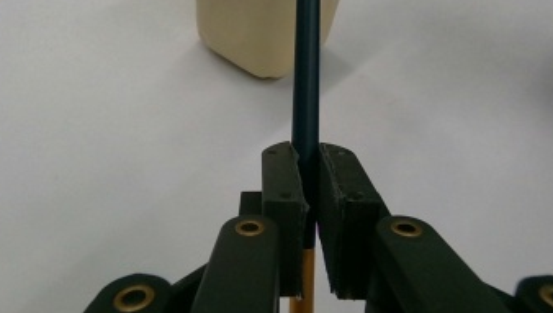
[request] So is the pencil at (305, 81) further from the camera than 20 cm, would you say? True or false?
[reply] False
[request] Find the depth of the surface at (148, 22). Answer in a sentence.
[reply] Its depth is about 29.3 cm.
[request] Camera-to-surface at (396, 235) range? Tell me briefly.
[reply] Around 6.9 cm.
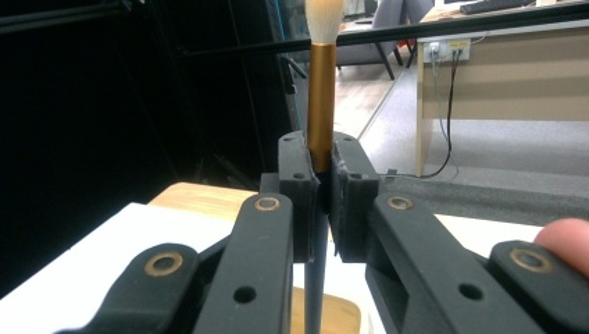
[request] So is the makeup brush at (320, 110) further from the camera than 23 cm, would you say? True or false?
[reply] False
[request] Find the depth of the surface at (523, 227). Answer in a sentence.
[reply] Its depth is about 37.4 cm.
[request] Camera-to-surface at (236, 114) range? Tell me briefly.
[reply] Around 145.4 cm.
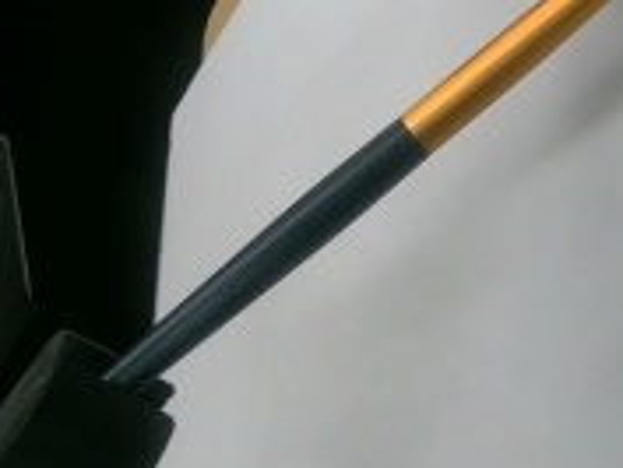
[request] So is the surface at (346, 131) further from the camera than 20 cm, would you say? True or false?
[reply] True
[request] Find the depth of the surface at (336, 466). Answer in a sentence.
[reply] Its depth is about 29.3 cm.
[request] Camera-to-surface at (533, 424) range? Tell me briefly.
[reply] Around 20.4 cm.
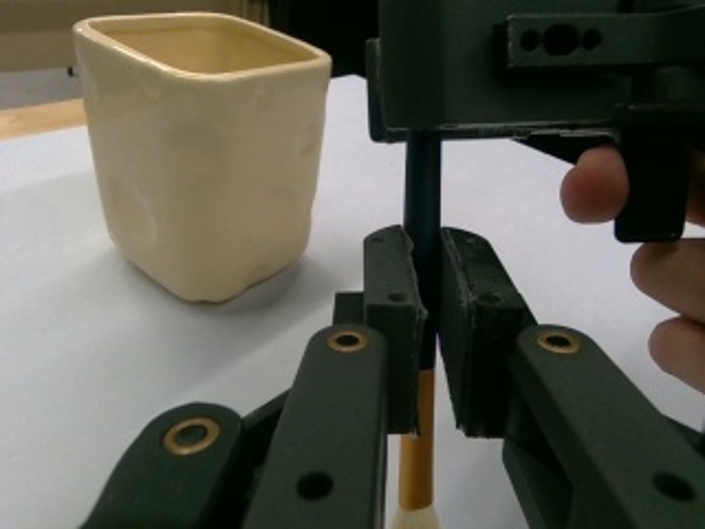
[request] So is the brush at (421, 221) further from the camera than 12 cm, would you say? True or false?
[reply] False
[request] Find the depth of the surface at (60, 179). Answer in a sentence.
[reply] Its depth is about 30.7 cm.
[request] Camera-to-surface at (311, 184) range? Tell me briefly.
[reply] Around 23.7 cm.
